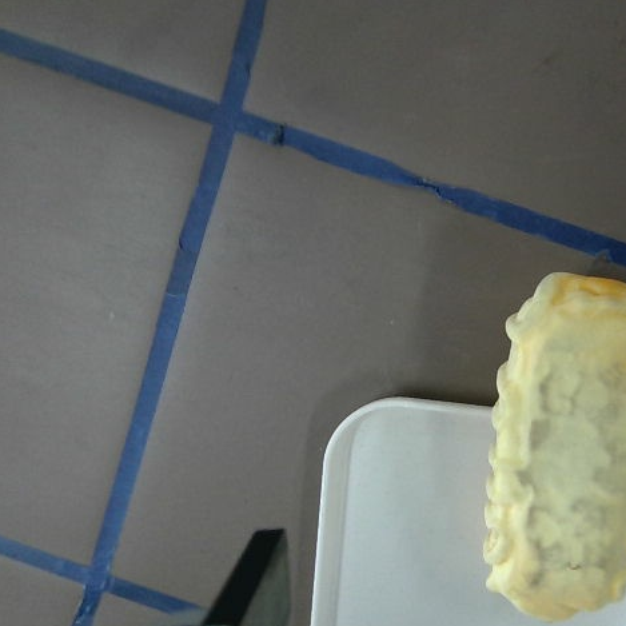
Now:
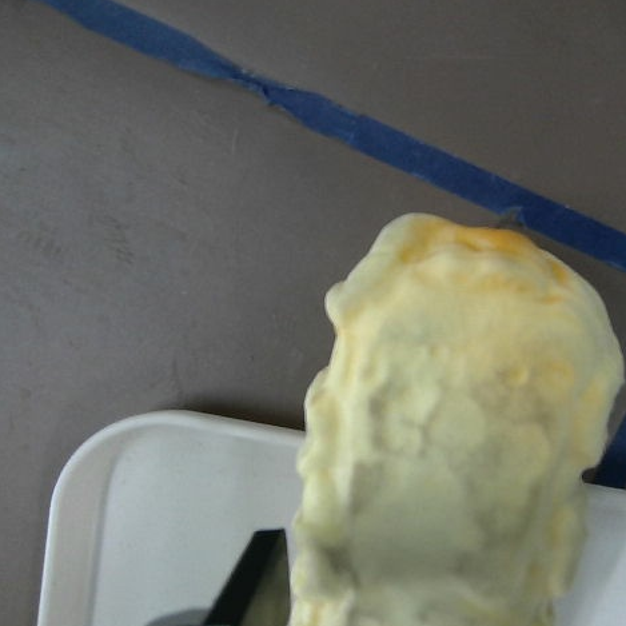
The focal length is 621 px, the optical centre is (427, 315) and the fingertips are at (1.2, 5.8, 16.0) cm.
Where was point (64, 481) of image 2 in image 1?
[330, 448]
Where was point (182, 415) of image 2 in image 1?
[397, 400]
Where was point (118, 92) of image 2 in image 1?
[344, 200]
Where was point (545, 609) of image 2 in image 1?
out of view
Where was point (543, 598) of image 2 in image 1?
out of view
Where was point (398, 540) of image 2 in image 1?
[558, 463]
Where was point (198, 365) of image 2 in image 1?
[403, 366]
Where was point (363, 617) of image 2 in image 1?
[538, 511]
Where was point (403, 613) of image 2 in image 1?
[562, 506]
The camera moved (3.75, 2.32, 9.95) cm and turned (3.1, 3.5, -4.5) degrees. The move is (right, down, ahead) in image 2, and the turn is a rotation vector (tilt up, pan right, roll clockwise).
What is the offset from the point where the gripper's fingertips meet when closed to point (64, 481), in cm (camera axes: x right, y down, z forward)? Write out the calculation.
In image 1: (330, 448)
Lens distortion: small
Without the rotation = (330, 448) rotated by (-3.1, -3.5, 4.5) degrees = (277, 476)
Disparity in x = 277 - 64 = 213 px
Pixels from centre = 277 - 427 = -150 px
Depth = (focal length × move right - pixels from centre × move ahead) / disparity = (621 × 3.75 - (-150) × 9.95) / 213 = (2328.75 - (-1492.5)) / 213 = 3821.25 / 213 = 17.9 cm
Right of the camera = (x - centre x) × depth / focal length = (64 - 427) × 17.9 / 621 = -10.5 cm
Down from the camera = (y - centre y) × depth / focal length = (481 - 315) × 17.9 / 621 = 4.8 cm
Offset = (right, down, depth) - fingertips = (-10.5, 4.8, 17.9) - (1.2, 5.8, 16.0) = (-11.7, -1.0, 1.9) cm
Is that point where the fingertips would close? no
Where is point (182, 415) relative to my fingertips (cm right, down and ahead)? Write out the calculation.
In image 1: (397, 400)
Lens distortion: small
Without the rotation = (397, 400) rotated by (-3.1, -3.5, 4.5) degrees = (350, 431)
Disparity in x = 350 - 182 = 168 px
Pixels from centre = 350 - 427 = -77 px
Depth = (focal length × move right - pixels from centre × move ahead) / disparity = (621 × 3.75 - (-77) × 9.95) / 168 = (2328.75 - (-766.15)) / 168 = 3094.9 / 168 = 18.4 cm
Right of the camera = (x - centre x) × depth / focal length = (182 - 427) × 18.4 / 621 = -7.3 cm
Down from the camera = (y - centre y) × depth / focal length = (415 - 315) × 18.4 / 621 = 3.0 cm
Offset = (right, down, depth) - fingertips = (-7.3, 3.0, 18.4) - (1.2, 5.8, 16.0) = (-8.5, -2.8, 2.4) cm
Is that point where the fingertips would close? no
